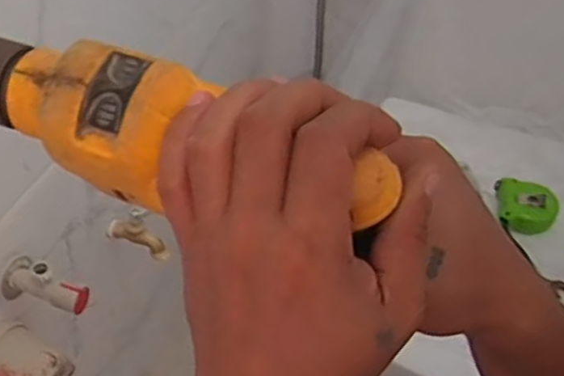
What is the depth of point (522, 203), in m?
0.77
